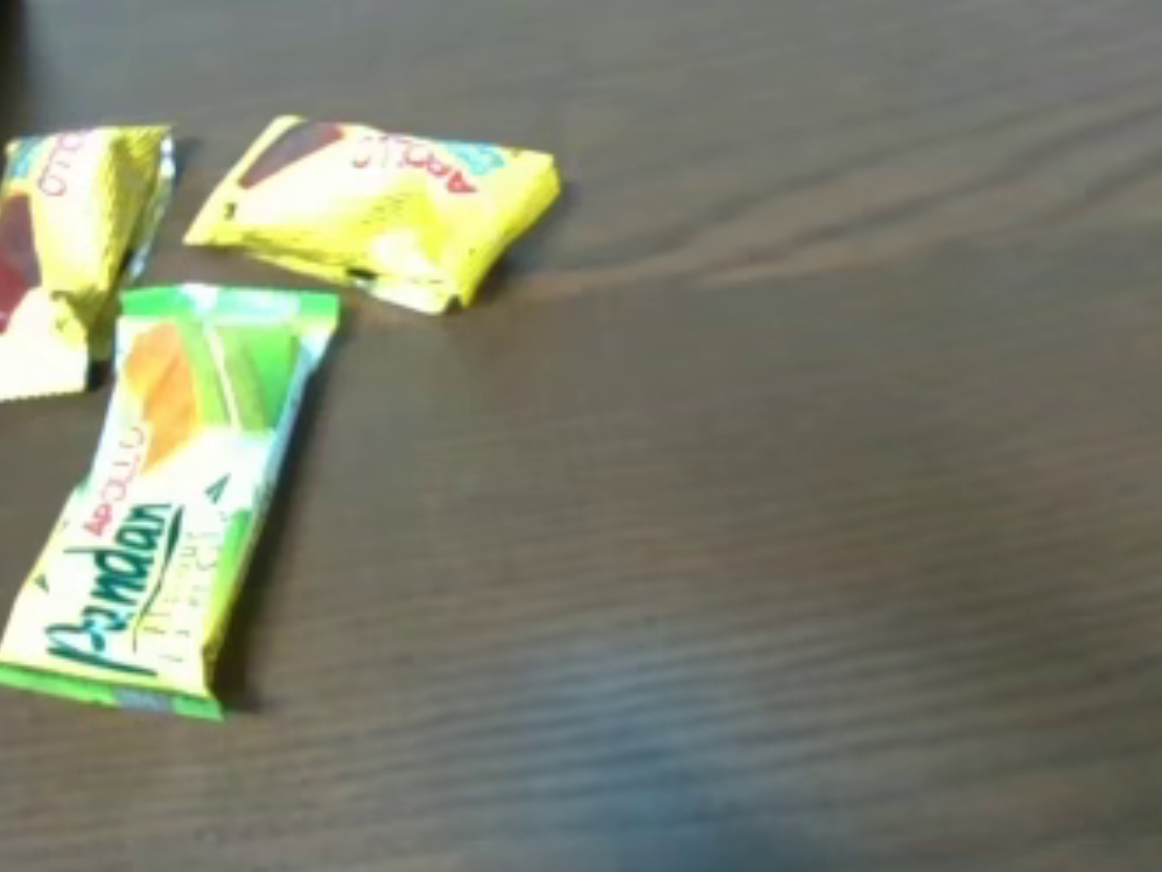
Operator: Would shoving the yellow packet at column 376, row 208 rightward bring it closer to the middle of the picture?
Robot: yes
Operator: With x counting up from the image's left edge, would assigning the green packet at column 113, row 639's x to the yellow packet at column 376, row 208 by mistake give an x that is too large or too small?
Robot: too small
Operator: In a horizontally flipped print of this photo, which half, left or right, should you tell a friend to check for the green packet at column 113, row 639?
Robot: right
